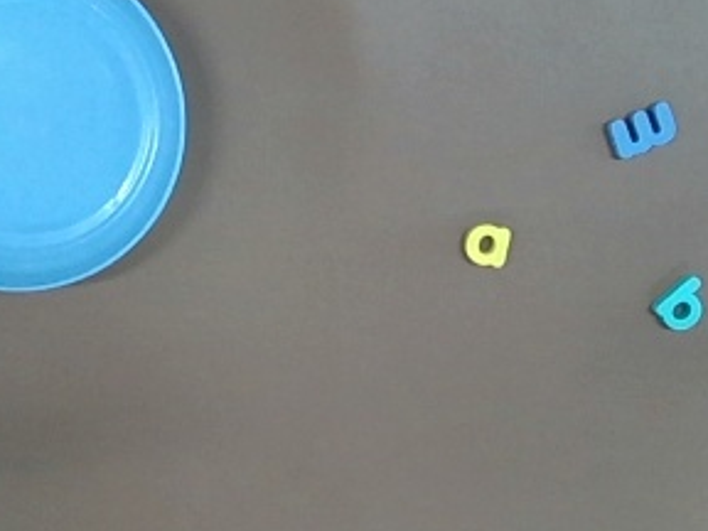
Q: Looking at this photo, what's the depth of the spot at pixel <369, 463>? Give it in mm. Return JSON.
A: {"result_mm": 607}
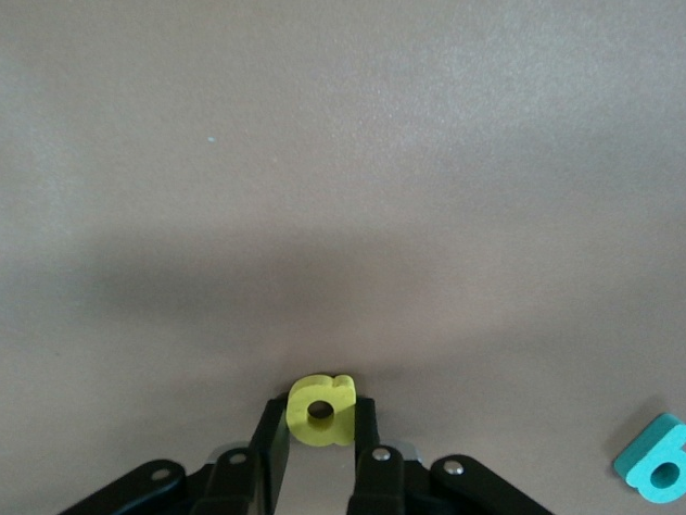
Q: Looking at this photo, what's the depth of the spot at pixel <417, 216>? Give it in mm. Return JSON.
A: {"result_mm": 145}
